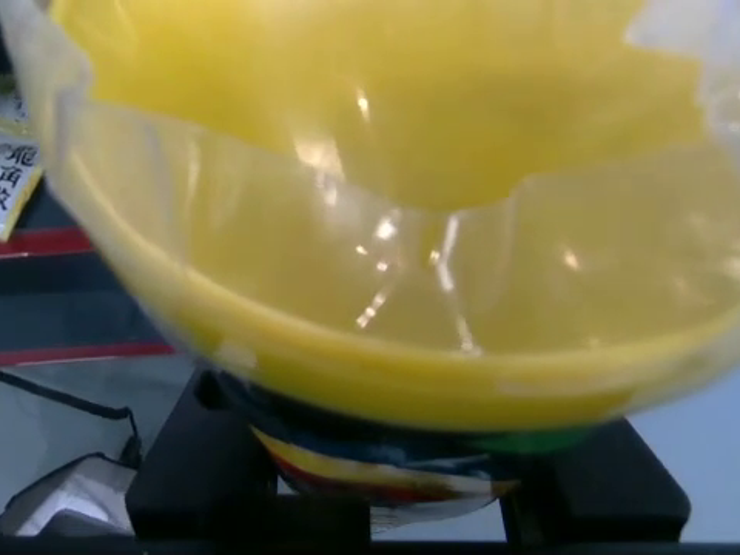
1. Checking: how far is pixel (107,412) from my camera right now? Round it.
1.06 metres
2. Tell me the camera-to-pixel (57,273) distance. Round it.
1.06 metres
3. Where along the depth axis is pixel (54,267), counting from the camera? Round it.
1.05 metres
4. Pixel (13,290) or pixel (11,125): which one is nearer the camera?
Pixel (11,125)
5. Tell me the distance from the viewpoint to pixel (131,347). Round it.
1.06 metres
